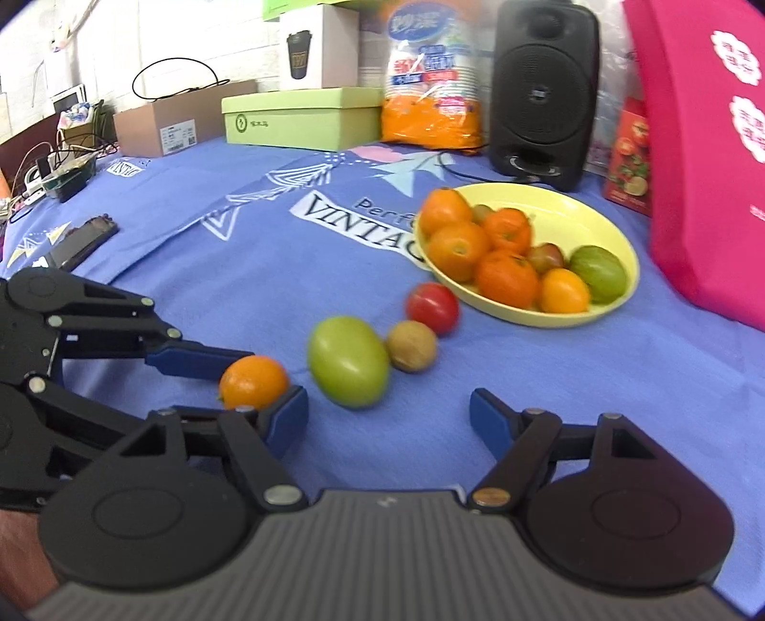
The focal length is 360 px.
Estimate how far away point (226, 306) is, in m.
0.21
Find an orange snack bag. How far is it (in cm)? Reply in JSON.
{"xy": [431, 106], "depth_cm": 39.8}
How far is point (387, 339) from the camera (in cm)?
17.0
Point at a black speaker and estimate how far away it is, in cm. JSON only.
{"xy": [548, 42], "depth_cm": 25.9}
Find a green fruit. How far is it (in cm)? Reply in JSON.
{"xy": [349, 365], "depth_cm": 14.1}
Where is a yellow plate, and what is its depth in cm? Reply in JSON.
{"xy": [562, 220], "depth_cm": 28.3}
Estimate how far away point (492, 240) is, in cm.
22.4
